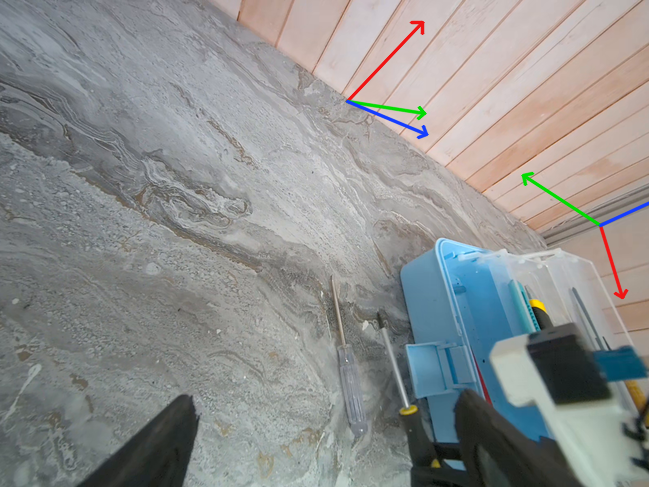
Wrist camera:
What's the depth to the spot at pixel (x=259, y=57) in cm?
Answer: About 40.7 cm
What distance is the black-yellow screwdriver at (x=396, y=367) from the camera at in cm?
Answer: About 29.4 cm
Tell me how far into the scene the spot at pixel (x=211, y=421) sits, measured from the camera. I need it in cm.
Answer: About 20.1 cm
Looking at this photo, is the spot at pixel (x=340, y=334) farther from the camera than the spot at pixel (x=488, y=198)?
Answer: No
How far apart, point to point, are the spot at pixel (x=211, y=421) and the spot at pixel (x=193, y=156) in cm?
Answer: About 22.9 cm
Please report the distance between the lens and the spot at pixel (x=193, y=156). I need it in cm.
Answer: About 28.4 cm
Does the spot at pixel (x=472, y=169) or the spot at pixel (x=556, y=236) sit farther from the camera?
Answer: The spot at pixel (x=556, y=236)
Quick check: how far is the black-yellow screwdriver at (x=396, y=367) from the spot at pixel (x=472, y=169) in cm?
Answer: About 52.6 cm
